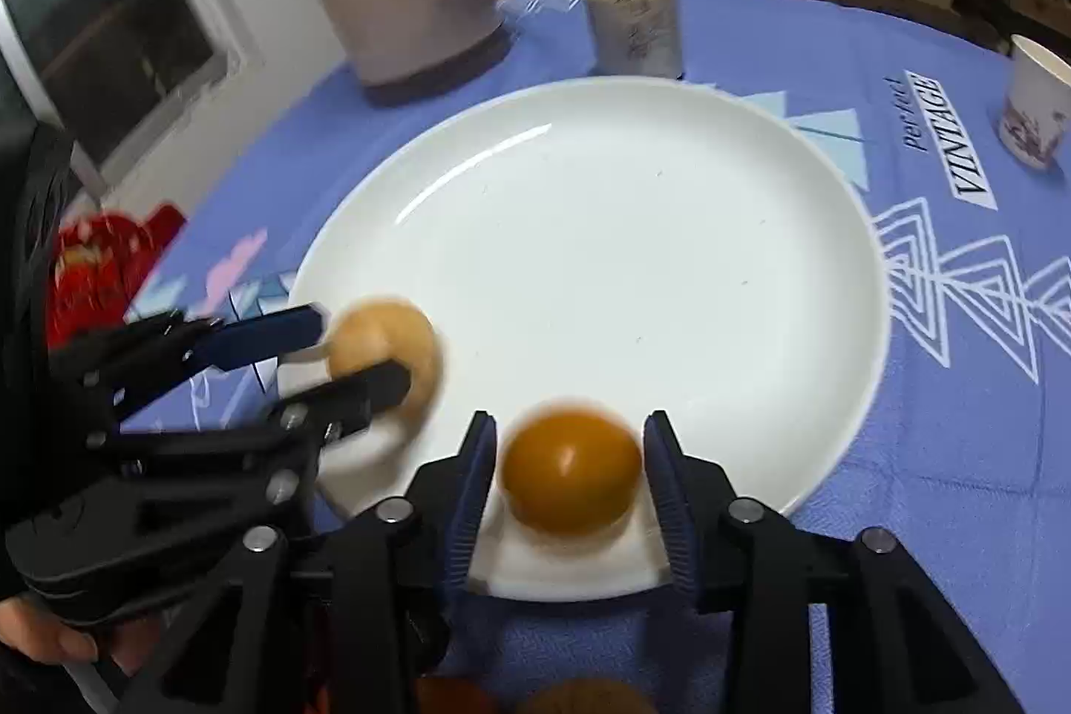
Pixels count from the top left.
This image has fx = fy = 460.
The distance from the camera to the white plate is 202 mm.
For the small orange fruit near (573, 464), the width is 35 mm.
